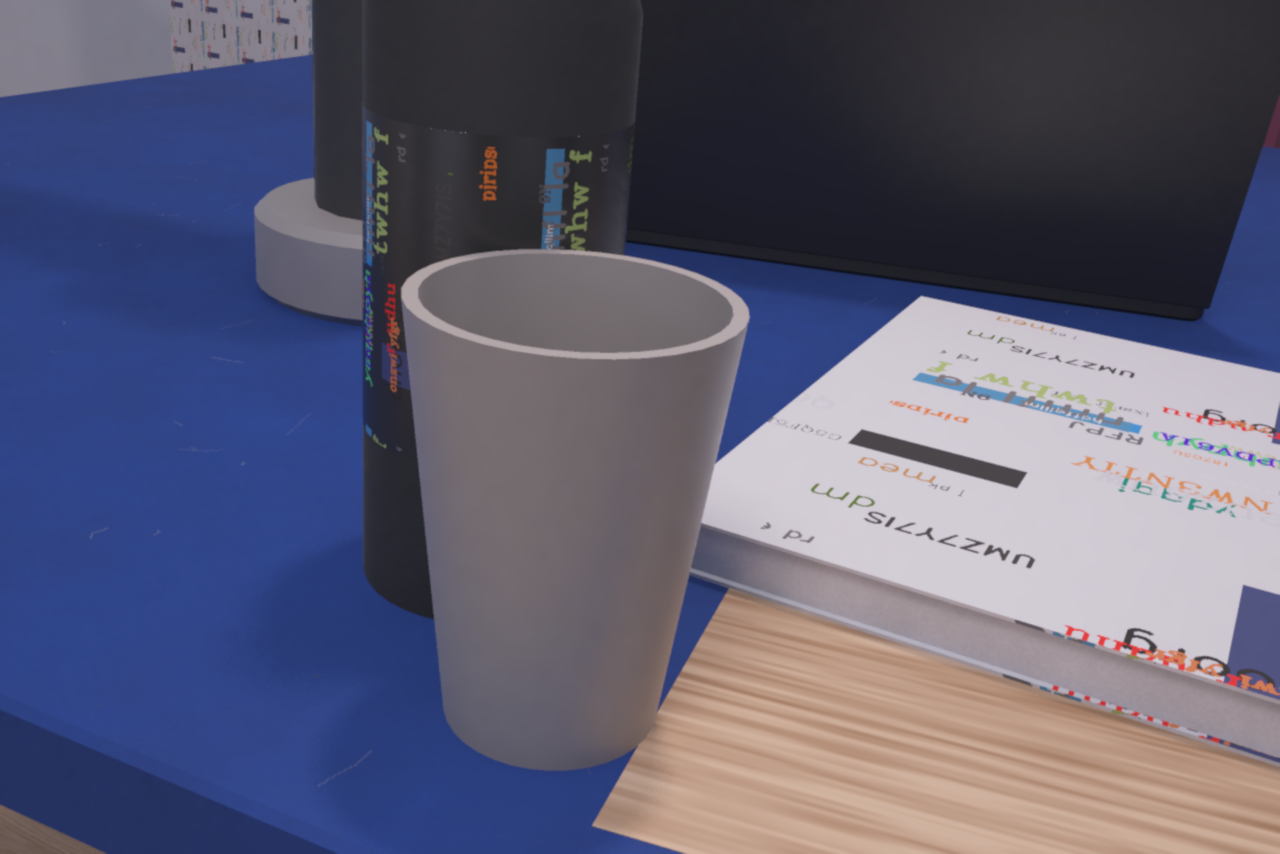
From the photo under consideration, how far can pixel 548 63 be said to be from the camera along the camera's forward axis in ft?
0.865

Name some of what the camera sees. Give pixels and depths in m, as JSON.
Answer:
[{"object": "laptop", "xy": [959, 140], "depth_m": 0.565}]

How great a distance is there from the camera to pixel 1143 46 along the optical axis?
525 mm

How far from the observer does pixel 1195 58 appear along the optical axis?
52.3 cm

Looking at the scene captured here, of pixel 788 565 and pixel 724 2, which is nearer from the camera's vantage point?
pixel 788 565

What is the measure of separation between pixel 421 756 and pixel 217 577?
0.087 metres

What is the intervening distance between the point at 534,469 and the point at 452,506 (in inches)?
0.86

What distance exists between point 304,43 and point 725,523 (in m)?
1.734

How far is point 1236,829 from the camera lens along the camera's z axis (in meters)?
0.265

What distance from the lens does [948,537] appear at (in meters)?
0.339

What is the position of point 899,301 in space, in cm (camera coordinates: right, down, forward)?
(11.4, -5.5, 58.2)

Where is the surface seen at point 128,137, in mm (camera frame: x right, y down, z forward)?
(-292, -165, 755)

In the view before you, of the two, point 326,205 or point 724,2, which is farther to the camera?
point 724,2

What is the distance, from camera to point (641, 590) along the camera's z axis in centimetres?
24.9

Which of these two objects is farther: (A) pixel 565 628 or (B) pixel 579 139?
(B) pixel 579 139

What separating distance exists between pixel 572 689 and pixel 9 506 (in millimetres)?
180

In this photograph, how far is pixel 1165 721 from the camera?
296mm

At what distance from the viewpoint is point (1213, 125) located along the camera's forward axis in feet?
1.761
